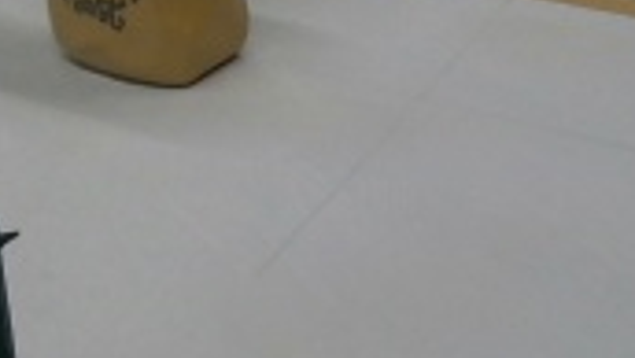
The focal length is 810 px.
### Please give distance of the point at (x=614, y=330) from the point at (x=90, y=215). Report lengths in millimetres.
161

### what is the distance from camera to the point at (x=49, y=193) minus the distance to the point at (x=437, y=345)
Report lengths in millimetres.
55

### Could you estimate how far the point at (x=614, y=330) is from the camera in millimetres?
217

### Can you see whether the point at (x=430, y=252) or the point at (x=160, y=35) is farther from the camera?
point at (x=160, y=35)

